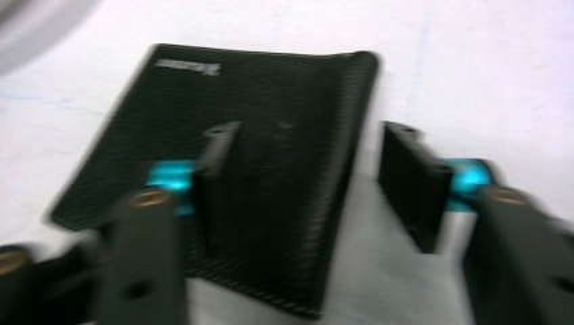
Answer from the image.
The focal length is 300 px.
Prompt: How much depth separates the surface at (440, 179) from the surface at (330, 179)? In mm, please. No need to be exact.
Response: 27 mm.

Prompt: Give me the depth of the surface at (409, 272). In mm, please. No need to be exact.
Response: 93 mm.

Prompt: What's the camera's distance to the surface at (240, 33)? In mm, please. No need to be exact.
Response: 163 mm.

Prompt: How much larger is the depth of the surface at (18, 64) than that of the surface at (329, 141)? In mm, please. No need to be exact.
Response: 89 mm.

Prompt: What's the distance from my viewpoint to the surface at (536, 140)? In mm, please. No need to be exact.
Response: 103 mm.

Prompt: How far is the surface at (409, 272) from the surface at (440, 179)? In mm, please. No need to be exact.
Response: 37 mm.

